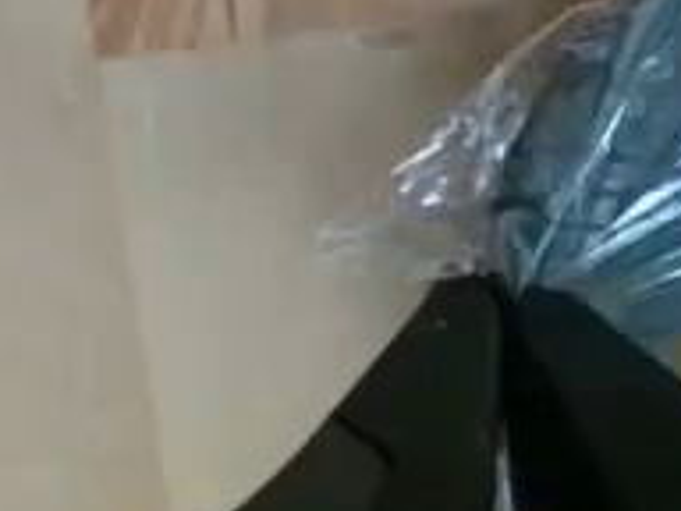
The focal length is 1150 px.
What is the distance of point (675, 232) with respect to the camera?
130mm

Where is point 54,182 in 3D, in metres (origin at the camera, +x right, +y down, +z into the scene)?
(-0.030, -0.008, 0.122)

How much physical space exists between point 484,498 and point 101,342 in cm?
7.4

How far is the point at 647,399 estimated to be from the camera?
7.8 centimetres

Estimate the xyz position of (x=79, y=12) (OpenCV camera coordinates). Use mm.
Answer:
(-26, -24, 114)

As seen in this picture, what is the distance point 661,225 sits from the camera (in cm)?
12.9

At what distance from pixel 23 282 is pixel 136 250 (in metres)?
0.012

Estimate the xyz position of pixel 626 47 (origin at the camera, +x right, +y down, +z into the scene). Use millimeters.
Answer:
(31, -22, 120)

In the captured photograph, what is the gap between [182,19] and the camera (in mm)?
117

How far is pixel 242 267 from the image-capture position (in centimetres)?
13.2

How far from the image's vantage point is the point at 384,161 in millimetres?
130

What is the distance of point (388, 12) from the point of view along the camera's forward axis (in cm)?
12.1

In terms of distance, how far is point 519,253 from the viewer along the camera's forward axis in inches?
4.83

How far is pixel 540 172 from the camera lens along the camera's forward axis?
123 mm
